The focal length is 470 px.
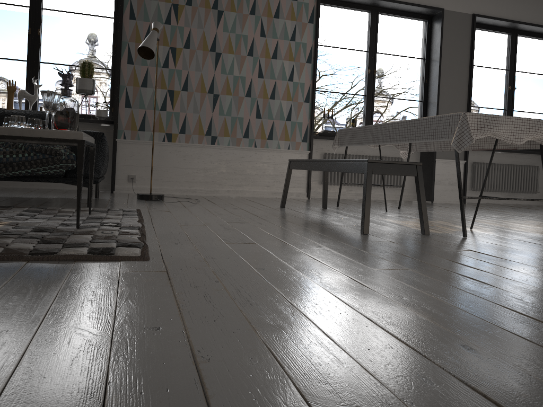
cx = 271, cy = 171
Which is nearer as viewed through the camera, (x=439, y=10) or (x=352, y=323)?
(x=352, y=323)

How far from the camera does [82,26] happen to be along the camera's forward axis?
33.7 m

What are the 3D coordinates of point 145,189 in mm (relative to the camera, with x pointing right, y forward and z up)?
(-1422, 5277, -209)

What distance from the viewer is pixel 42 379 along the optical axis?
80 cm

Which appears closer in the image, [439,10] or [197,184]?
[197,184]

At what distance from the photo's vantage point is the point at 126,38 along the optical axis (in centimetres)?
520

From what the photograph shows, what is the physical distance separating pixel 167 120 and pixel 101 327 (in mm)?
4463

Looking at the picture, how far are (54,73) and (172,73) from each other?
31.9 metres

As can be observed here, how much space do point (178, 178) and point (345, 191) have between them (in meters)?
2.26

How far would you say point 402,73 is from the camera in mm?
41137

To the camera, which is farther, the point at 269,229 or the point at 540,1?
the point at 540,1

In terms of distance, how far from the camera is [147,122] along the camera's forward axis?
5284mm

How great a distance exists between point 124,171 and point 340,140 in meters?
2.40

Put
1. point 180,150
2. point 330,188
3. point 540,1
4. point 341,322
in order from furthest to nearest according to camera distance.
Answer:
point 540,1
point 330,188
point 180,150
point 341,322

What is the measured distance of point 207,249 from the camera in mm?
2089

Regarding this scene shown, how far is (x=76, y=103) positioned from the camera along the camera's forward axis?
2837 millimetres

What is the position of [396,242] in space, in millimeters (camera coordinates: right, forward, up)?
(686, 2579, -390)

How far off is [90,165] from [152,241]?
106cm

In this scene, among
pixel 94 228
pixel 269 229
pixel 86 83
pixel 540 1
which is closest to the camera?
pixel 94 228

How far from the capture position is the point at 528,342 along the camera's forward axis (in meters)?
1.11

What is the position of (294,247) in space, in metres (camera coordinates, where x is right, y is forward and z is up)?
(0.11, 2.26, -0.37)

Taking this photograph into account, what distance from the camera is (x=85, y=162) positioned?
3.56 meters

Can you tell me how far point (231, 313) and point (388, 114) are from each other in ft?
136
